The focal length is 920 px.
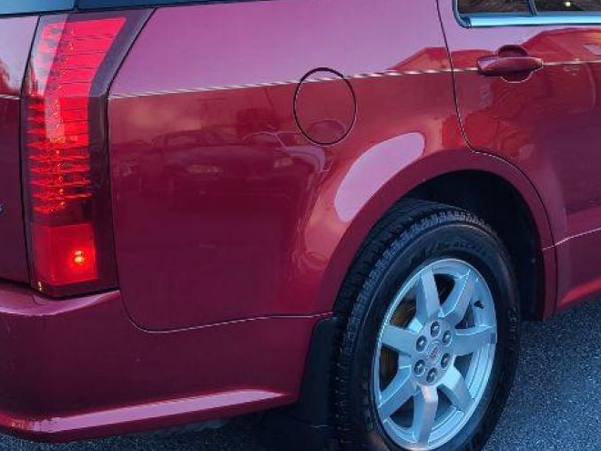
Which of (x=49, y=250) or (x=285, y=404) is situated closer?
(x=49, y=250)

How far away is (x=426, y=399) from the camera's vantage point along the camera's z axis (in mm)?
2581

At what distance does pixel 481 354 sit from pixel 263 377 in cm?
78

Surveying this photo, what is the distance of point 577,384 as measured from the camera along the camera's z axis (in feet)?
10.8

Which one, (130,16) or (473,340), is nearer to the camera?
(130,16)

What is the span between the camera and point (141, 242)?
1987 mm

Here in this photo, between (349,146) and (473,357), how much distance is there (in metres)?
0.86

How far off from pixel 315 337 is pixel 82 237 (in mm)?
642

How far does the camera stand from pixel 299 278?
2.20 m

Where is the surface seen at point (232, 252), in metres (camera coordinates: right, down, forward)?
(-0.15, 0.06, 2.11)

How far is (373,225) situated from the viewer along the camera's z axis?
233 centimetres

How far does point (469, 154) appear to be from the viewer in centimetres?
253

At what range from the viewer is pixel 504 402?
2.82m

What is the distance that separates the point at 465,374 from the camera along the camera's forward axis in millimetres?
2722

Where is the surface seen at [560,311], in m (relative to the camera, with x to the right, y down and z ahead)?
(0.85, 0.28, 3.02)

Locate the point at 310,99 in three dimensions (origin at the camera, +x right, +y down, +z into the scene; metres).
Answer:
(0.02, -0.29, 2.14)

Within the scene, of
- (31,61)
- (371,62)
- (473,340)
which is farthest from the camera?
(473,340)

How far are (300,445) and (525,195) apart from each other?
995 millimetres

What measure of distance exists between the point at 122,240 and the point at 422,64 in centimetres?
93

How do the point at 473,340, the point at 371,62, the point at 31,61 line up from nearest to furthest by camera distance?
the point at 31,61 → the point at 371,62 → the point at 473,340

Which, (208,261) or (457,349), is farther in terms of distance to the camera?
(457,349)

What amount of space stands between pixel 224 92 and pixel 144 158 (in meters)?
0.23

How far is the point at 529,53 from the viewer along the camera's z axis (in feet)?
8.85
